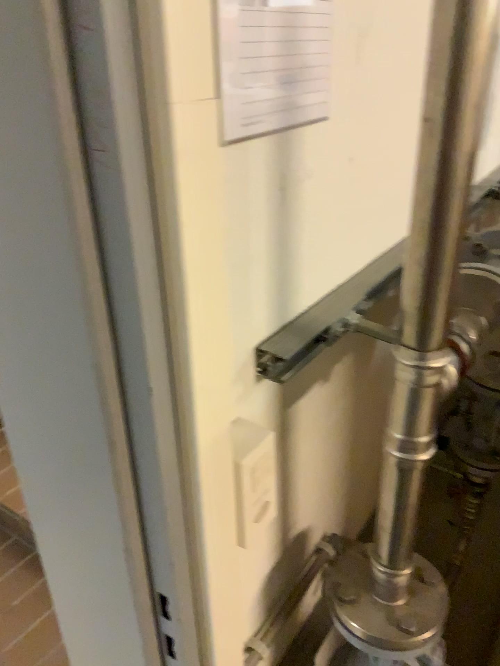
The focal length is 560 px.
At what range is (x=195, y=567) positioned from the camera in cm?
64

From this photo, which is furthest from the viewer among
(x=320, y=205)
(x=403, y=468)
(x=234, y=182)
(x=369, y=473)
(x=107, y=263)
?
(x=369, y=473)

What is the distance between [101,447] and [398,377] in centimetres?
33

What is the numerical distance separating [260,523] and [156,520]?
6.4 inches

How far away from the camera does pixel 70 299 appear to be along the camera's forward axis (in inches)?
20.0

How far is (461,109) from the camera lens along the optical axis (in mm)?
503

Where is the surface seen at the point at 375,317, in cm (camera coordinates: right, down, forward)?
(21, -1, 91)

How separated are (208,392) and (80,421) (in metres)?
0.14

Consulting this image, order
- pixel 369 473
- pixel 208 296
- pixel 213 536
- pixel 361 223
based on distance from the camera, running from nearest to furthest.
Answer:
pixel 208 296
pixel 213 536
pixel 361 223
pixel 369 473

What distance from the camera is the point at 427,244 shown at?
0.76 meters

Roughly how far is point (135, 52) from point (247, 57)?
18cm

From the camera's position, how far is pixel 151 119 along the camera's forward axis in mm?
418

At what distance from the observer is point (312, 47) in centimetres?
63

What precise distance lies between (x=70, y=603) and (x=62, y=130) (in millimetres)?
660

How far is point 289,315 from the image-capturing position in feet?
2.48

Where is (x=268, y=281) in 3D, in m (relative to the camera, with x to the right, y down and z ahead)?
(0.02, -0.06, 0.70)

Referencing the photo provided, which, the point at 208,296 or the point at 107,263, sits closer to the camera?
the point at 107,263

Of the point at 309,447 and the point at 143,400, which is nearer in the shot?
the point at 143,400

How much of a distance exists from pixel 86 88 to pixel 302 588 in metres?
0.92

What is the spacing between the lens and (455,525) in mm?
1591

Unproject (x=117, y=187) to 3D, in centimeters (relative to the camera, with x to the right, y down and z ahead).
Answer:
(-10, -11, 44)

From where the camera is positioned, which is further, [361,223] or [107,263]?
[361,223]

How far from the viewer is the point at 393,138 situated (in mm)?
883
